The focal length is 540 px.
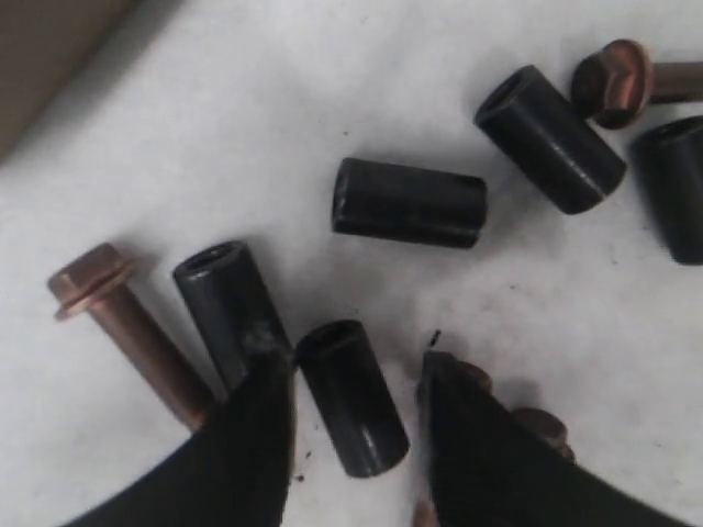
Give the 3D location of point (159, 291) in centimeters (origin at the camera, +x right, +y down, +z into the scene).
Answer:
(-4.6, 1.2, 13.0)

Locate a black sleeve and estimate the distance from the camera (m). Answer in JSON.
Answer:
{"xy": [354, 423], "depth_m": 0.123}

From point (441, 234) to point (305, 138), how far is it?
4.0 cm

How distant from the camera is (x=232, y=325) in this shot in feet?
0.39

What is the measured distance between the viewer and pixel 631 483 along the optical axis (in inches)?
6.24

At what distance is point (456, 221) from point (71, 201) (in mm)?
87

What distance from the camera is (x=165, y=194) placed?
12.7cm

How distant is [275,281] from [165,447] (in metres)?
0.05

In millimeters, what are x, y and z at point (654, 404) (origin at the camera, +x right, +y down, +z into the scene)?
(86, 47, 156)

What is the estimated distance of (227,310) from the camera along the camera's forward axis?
0.12 meters

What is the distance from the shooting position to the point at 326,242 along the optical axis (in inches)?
5.31

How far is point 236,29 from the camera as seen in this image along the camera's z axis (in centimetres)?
12.5

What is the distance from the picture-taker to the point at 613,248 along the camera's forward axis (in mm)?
148

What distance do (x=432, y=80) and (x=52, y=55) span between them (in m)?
0.08

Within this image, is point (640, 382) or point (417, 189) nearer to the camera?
point (417, 189)

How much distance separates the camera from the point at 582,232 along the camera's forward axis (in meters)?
0.15

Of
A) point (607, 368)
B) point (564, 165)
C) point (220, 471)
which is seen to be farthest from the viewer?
point (607, 368)

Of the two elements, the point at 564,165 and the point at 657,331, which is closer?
the point at 564,165
